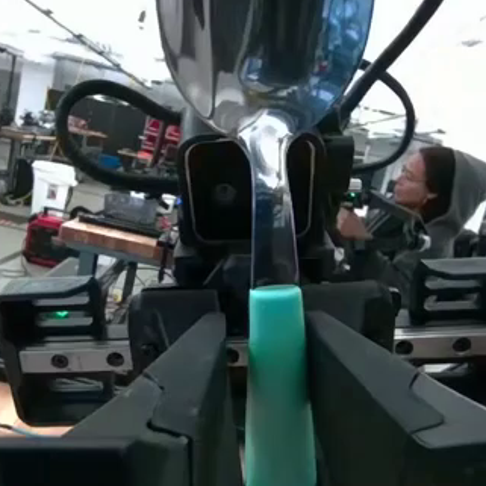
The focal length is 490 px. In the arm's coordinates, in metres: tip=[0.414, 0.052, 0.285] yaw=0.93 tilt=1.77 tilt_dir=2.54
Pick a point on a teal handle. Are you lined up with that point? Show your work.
Teal handle: pixel (282, 468)
Spot straight below the gripper: (267, 336)
Error right in the picture ≈ 0.007 m
Error up in the picture ≈ -0.013 m
Picture right, in the arm's axes = (cos(yaw), sin(yaw)) = (cos(0.93), sin(0.93)) = (0.598, 0.802)
Picture up, in the arm's axes = (-sin(yaw), cos(yaw)) = (-0.802, 0.598)
Move = error right × picture right + error up × picture up = 0.007 × (0.598, 0.802) + (-0.013) × (-0.802, 0.598) = (0.015, -0.002) m
Goal = tip + move = (0.414, 0.052) + (0.015, -0.002) = (0.429, 0.050) m
Distance to move = √(0.015² + (-0.002)²) = 0.015 m
Lined up (within 0.02 m)? 0.015 < 0.02, so yes
